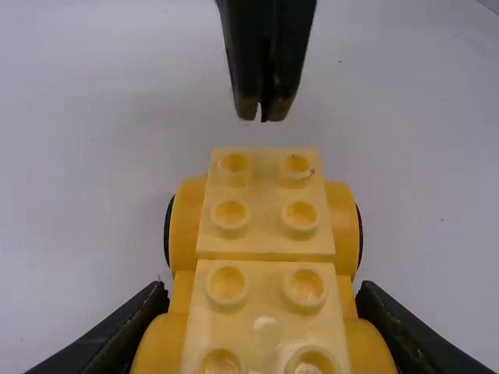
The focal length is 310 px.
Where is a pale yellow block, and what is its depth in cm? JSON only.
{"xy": [259, 313], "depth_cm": 6.1}
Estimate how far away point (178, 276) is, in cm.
8.5
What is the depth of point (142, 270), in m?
0.11
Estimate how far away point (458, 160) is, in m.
0.15
